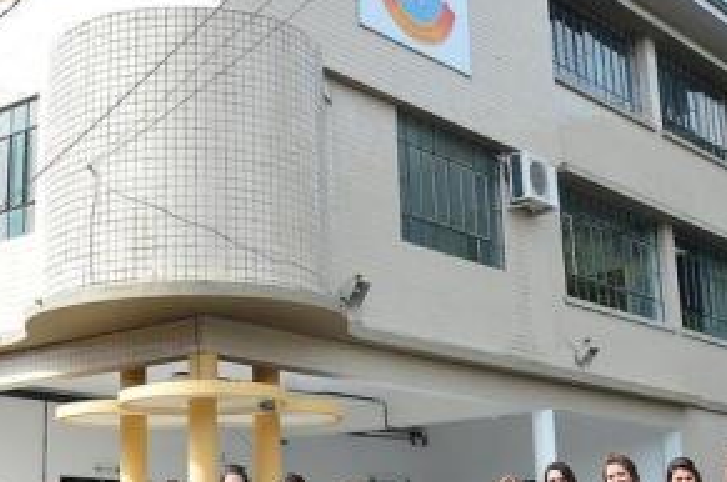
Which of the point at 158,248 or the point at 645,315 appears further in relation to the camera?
the point at 645,315

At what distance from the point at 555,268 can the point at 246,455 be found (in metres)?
5.15

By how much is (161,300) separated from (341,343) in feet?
9.34

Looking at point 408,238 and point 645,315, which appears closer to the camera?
point 408,238

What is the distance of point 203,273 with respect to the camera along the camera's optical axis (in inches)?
522

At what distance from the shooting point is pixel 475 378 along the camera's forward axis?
17.6 meters

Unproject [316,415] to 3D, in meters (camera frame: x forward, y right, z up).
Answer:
(15.18, -0.53, -1.95)

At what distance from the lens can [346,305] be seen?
49.8ft

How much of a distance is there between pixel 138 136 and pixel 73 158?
81 centimetres

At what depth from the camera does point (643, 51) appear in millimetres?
23682

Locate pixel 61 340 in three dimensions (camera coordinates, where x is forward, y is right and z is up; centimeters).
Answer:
(1488, -333, -110)

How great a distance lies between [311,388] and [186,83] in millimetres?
4855

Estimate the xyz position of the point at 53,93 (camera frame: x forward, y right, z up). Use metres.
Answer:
(14.44, -3.30, 1.57)

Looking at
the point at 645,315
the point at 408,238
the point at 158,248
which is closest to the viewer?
the point at 158,248

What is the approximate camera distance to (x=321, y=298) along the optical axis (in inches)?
547

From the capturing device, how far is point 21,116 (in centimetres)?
1609

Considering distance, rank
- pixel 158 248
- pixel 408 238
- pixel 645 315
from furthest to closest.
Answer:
pixel 645 315 > pixel 408 238 > pixel 158 248

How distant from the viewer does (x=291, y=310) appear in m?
14.0

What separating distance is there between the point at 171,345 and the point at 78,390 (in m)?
3.23

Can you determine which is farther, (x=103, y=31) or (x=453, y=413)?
(x=453, y=413)

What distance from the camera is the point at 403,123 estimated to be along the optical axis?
17087 millimetres

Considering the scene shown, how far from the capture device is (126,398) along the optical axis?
13997mm

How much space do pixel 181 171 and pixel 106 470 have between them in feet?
20.0
